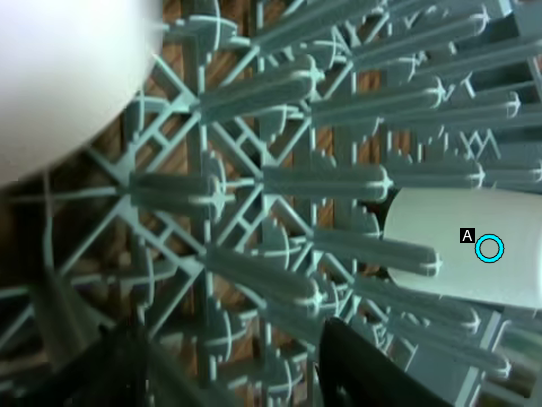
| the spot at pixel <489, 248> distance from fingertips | 16.3 centimeters |
